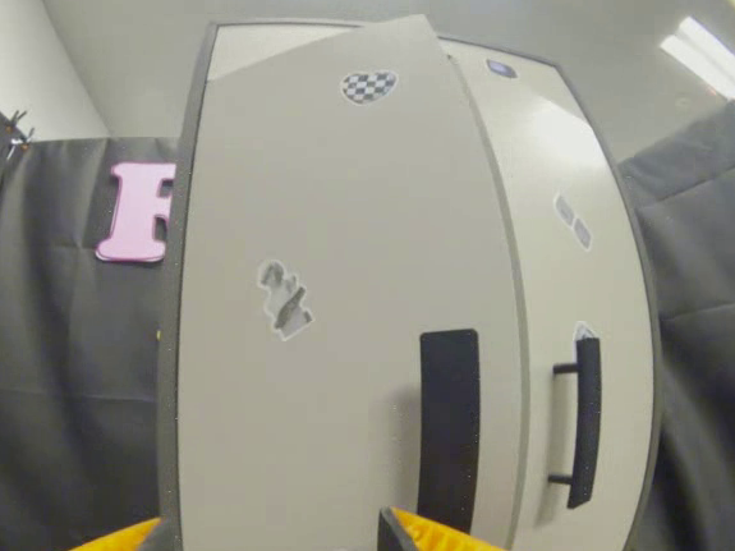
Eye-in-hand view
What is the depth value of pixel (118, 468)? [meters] 0.730 m
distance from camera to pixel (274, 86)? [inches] 15.3 in
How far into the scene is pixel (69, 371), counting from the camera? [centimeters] 77.1 cm
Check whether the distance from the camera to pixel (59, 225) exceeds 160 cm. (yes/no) no
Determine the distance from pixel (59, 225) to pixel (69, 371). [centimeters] 47.9 cm
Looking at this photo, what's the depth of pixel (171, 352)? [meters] 0.333 m
